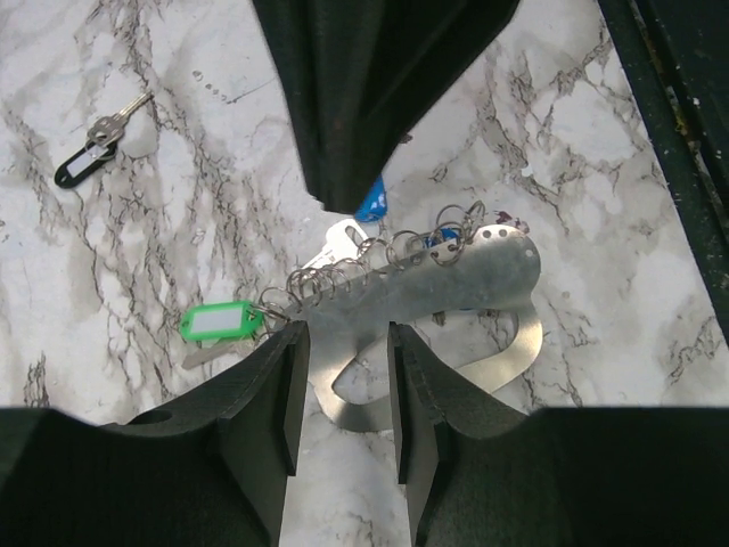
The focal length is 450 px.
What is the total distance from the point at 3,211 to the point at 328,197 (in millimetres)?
284

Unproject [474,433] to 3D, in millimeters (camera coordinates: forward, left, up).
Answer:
(61, -15, -21)

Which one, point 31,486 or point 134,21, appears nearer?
point 31,486

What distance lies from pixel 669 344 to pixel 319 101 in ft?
0.70

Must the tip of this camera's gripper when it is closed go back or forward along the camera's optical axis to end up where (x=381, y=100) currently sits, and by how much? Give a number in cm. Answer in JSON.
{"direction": "back", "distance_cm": 3.4}

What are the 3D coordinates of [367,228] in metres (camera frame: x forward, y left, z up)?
(0.263, 0.001, 0.030)

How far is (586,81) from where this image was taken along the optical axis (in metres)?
0.27

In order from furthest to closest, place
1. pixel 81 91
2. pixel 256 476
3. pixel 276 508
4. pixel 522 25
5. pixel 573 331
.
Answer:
pixel 81 91 → pixel 522 25 → pixel 573 331 → pixel 276 508 → pixel 256 476

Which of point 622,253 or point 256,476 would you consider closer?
point 256,476

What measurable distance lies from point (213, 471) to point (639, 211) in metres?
0.26

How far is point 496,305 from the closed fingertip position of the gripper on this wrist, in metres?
0.12

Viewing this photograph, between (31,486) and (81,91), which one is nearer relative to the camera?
(31,486)

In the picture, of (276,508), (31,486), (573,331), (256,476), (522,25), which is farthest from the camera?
(522,25)

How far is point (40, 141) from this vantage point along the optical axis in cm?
31.3

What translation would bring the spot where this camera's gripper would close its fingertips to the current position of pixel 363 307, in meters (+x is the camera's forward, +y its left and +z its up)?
(0.094, -0.004, 0.004)

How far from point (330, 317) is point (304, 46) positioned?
157 mm

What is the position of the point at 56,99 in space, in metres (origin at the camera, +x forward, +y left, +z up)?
(0.322, 0.228, 0.131)

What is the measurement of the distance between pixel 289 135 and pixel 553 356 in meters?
0.21

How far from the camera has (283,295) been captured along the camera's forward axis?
0.845 feet

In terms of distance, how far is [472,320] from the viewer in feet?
0.79

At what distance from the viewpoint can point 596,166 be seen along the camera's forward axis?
0.26 meters

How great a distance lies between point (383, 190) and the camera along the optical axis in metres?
0.27

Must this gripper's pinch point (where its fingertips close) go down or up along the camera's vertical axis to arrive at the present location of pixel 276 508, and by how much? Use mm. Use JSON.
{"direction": "down", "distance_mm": 41}

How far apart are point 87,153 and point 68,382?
0.15m

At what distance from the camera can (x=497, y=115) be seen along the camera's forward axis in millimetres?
274

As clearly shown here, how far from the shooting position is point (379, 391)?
236 millimetres

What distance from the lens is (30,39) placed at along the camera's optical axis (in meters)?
0.34
